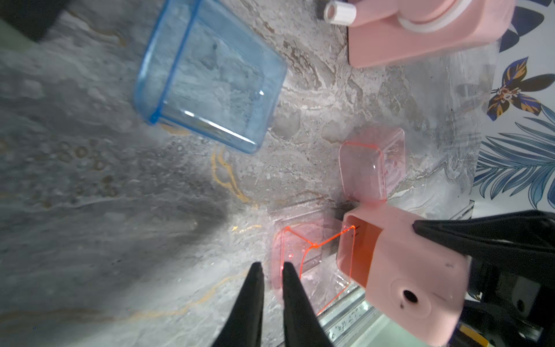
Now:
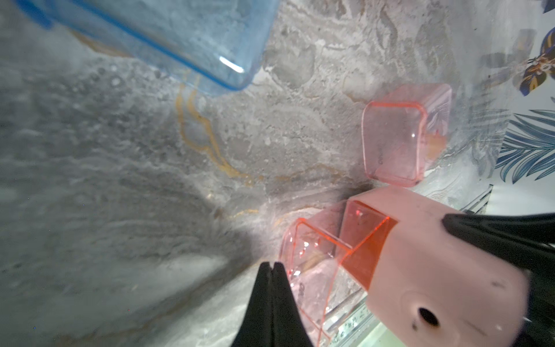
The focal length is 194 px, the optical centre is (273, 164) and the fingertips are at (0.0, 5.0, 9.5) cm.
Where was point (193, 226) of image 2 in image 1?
[218, 237]
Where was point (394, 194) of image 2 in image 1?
[373, 210]
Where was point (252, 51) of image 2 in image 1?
[261, 130]
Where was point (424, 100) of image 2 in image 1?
[381, 142]
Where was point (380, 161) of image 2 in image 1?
[354, 186]
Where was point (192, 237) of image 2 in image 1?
[216, 245]
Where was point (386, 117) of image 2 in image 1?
[356, 153]
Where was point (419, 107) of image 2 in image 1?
[376, 148]
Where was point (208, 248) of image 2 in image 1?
[227, 253]
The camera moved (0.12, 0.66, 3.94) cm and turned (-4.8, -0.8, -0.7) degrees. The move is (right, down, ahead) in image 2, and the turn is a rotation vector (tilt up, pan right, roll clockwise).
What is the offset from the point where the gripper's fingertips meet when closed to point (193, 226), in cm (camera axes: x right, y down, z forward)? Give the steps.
In image 1: (218, 237)
Lens distortion: small
Corrected for the turn = (218, 237) rotated by (4.8, 0.8, 0.7) degrees = (222, 218)
Parallax in x = 222 − 193 = 29 px
Pixels from centre = 222 − 273 = -51 px
Depth = (focal length × move right − pixels from centre × move ahead) ÷ parallax = (194 × 0.12 − (-51) × 3.94) ÷ 29 = (23.28 − (-200.94)) ÷ 29 = 224.22 ÷ 29 = 7.7 cm
Right of the camera ≈ -3.2 cm
Down from the camera ≈ 2.3 cm
From the fingertips = (right, down, depth) − fingertips = (-3.2, 2.3, 7.7) − (0.0, 5.0, 9.5) = (-3.2, -2.7, -1.8) cm
Would closing now pinch that exact spot? no
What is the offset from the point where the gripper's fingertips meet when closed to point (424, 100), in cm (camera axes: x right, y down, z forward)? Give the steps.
In image 1: (381, 142)
Lens distortion: small
Corrected for the turn = (381, 142) rotated by (4.8, 0.8, 0.7) degrees = (386, 126)
Parallax in x = 386 − 424 = -38 px
Pixels from centre = 386 − 273 = 113 px
Depth = (focal length × move right − pixels from centre × move ahead) ÷ parallax = (194 × 0.12 − 113 × 3.94) ÷ (-38) = (23.28 − 445.22) ÷ (-38) = -421.94 ÷ (-38) = 11.1 cm
Right of the camera ≈ 8.7 cm
Down from the camera ≈ -3.4 cm
From the fingertips = (right, down, depth) − fingertips = (8.7, -3.4, 11.1) − (0.0, 5.0, 9.5) = (8.7, -8.4, 1.6) cm
Would closing now pinch that exact spot? no
